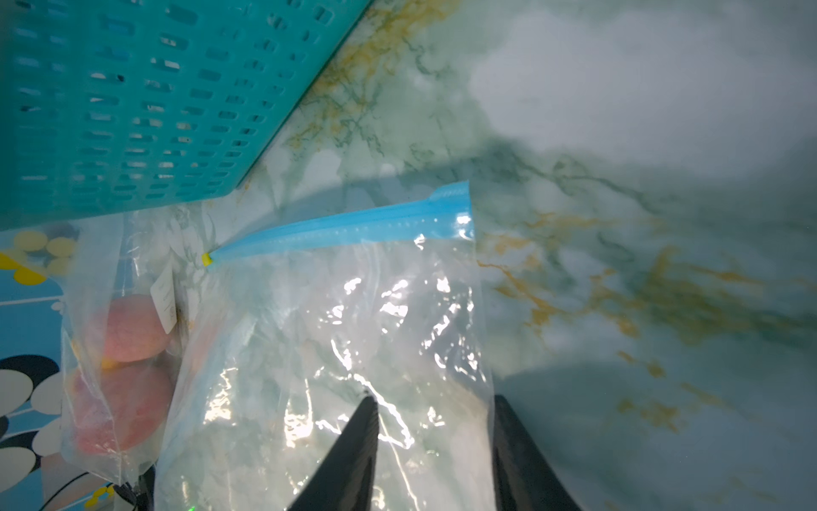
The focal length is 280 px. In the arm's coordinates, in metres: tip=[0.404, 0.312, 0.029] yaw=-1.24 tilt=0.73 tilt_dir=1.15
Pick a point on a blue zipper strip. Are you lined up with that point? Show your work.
Blue zipper strip: at (438, 217)
Going straight down, the gripper lands at: (450, 393)
Offset right in the picture: about 0.000 m
Offset up in the picture: about 0.061 m
Picture right, in the arm's axes = (cos(yaw), sin(yaw)) = (cos(-1.24), sin(-1.24)) = (0.325, -0.946)
Picture up, in the arm's axes = (-sin(yaw), cos(yaw)) = (0.946, 0.325)
Move = offset right * picture right + offset up * picture up = 0.000 * (0.325, -0.946) + 0.061 * (0.946, 0.325) = (0.058, 0.020) m
Goal = tip + move = (0.404, 0.312) + (0.058, 0.020) = (0.462, 0.332) m
Length of the move = sqrt(0.058^2 + 0.020^2) = 0.061 m
Lined up (within 0.02 m)? 0.061 >= 0.02, so no
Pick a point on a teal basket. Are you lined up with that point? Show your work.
Teal basket: at (151, 93)
Going straight down, the gripper lands at: (450, 393)
Offset right in the picture: about -0.095 m
Offset up in the picture: about 0.106 m
Picture right, in the arm's axes = (cos(yaw), sin(yaw)) = (cos(-1.24), sin(-1.24)) = (0.325, -0.946)
Picture up, in the arm's axes = (-sin(yaw), cos(yaw)) = (0.946, 0.325)
Move = offset right * picture right + offset up * picture up = -0.095 * (0.325, -0.946) + 0.106 * (0.946, 0.325) = (0.069, 0.124) m
Goal = tip + move = (0.404, 0.312) + (0.069, 0.124) = (0.473, 0.436) m
Length of the move = sqrt(0.069^2 + 0.124^2) = 0.142 m
Lined up (within 0.02 m)? 0.142 >= 0.02, so no
